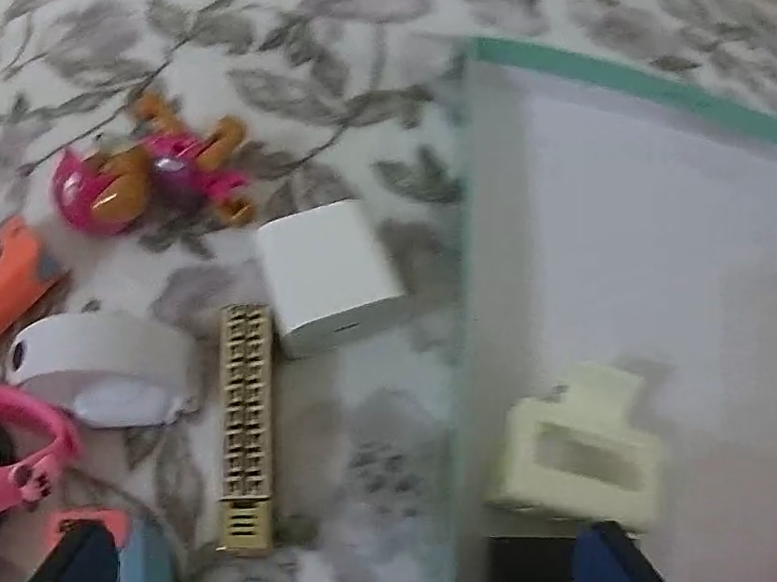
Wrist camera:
- In terms of the image's left and right, which way does the tape roll go to reach the white charger cube @ 331,278?
= right
- Would the white charger cube @ 331,278 turn out narrow enough for fingers spreading to 95 millimetres? True or false?
= True
- Judging by the image, which way, down or up, should the white charger cube @ 331,278 go to reach the tape roll?
= down
